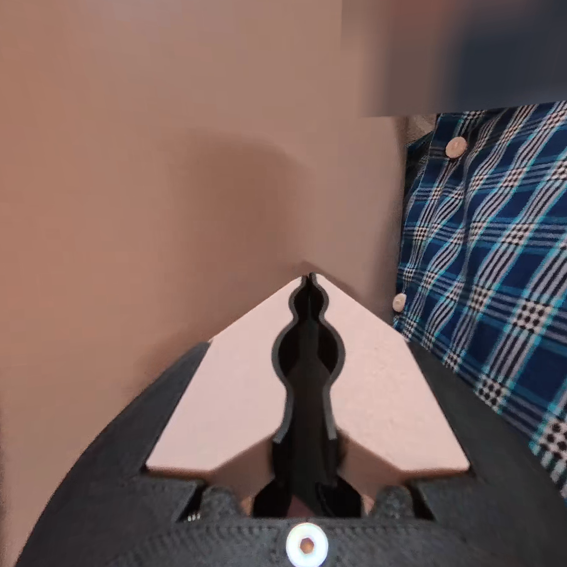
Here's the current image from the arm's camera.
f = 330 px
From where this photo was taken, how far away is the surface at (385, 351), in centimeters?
Approx. 8.9 centimeters.
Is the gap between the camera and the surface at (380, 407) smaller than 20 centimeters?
Yep.
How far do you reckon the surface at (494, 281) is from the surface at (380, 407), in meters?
Approx. 0.078 meters.
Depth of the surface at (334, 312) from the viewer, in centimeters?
Approx. 10.7 centimeters.
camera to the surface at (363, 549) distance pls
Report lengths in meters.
Approx. 0.044 meters.
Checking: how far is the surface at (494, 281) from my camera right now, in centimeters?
Approx. 11.8 centimeters.
